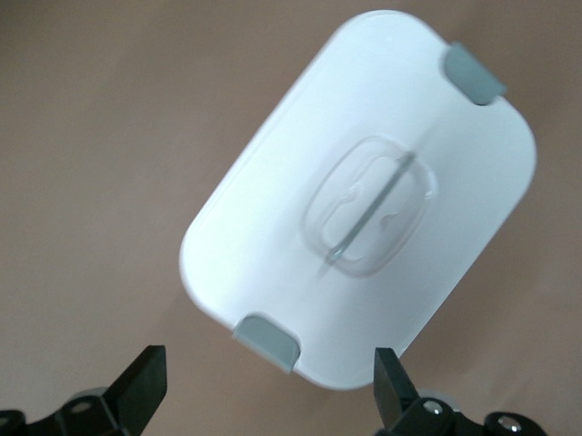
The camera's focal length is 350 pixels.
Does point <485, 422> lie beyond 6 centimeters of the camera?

yes

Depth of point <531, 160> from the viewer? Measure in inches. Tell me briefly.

Point <531, 160> is at a depth of 13.4 inches.

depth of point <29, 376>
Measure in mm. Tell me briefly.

The range from the camera to point <29, 376> is 448 millimeters.

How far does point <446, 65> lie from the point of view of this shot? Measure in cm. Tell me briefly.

The distance from the camera to point <446, 65> is 32.3 centimeters.

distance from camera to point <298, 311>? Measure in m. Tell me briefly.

The distance between the lens and point <298, 311> is 0.329 meters.

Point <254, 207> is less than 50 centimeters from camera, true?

yes

